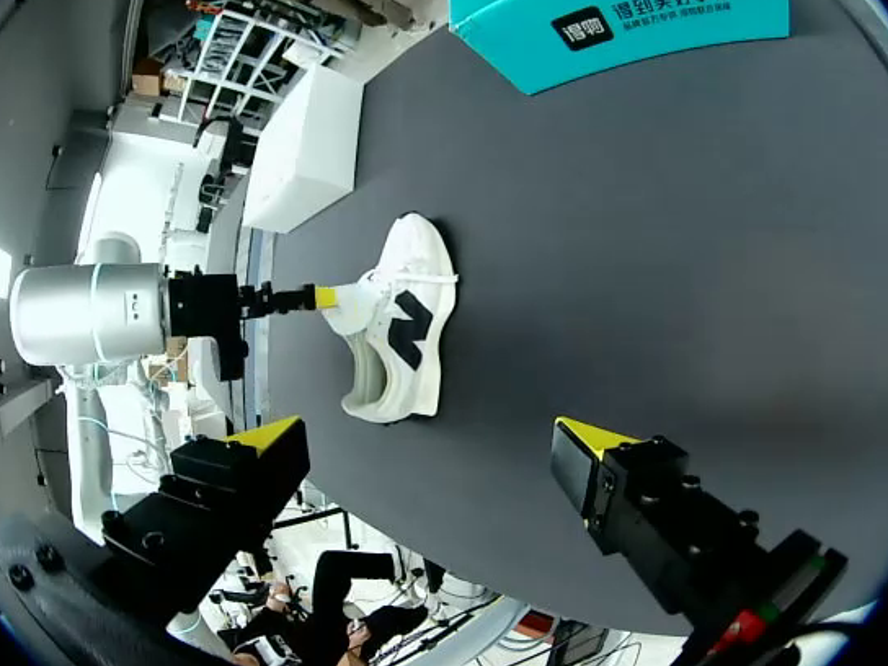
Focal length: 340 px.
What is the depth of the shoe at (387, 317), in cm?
45.6
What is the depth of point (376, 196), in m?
0.62
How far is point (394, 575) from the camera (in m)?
1.47
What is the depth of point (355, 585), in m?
1.85
